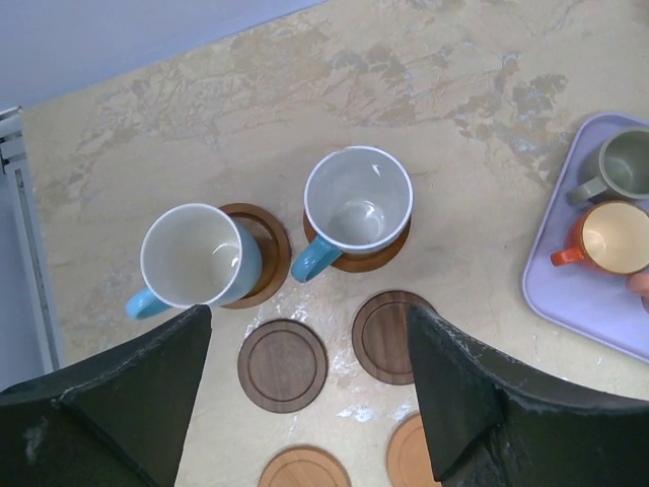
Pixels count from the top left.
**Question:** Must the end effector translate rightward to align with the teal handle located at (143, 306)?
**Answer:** No.

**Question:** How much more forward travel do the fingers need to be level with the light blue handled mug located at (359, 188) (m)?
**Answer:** ~0.219 metres.

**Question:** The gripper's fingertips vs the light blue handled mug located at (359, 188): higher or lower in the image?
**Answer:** Lower.

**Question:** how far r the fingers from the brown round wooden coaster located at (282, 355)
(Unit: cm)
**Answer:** ~26.0 centimetres.

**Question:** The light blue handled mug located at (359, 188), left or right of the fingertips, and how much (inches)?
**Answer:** 1.5 inches to the right.

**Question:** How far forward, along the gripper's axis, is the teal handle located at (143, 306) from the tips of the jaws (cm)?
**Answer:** ~9.4 centimetres.

